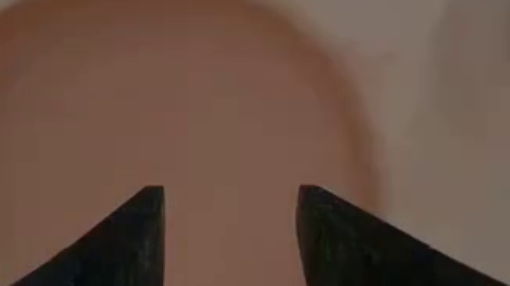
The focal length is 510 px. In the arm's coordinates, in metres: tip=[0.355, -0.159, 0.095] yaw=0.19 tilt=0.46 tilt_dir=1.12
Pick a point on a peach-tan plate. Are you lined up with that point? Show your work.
Peach-tan plate: at (126, 149)
Spot straight below the gripper: (146, 172)
Offset right in the picture ~ -0.008 m
Offset up in the picture ~ 0.010 m
Picture right, in the arm's axes = (cos(yaw), sin(yaw)) = (cos(0.19), sin(0.19)) = (0.982, 0.189)
Picture up, in the arm's axes = (-sin(yaw), cos(yaw)) = (-0.189, 0.982)
Move = offset right * picture right + offset up * picture up = -0.008 * (0.982, 0.189) + 0.010 * (-0.189, 0.982) = (-0.010, 0.008) m
New position = tip + move = (0.355, -0.159) + (-0.010, 0.008) = (0.345, -0.151) m
Length of the move = sqrt((-0.010)**2 + 0.008**2) = 0.013 m
Lined up (within 0.02 m)? 0.013 < 0.02, so yes
